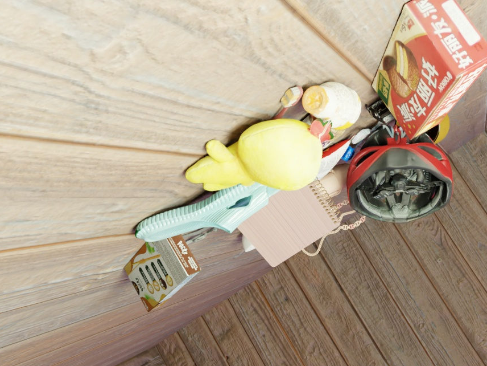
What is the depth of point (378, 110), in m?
0.897
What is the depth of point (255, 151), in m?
0.663
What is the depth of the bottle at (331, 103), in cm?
71.3
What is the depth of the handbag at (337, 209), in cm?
121.1
